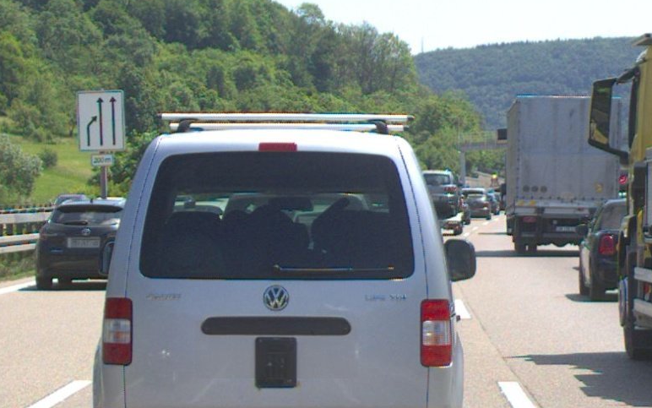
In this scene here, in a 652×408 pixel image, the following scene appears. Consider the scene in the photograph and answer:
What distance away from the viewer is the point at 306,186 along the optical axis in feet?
49.0

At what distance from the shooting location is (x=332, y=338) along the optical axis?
12841mm

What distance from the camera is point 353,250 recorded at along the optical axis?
13.0m

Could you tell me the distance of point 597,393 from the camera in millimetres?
21417

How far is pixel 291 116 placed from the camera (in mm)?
13791

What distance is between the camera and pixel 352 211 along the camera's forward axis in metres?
13.1

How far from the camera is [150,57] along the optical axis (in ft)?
254

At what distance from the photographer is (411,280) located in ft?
42.5
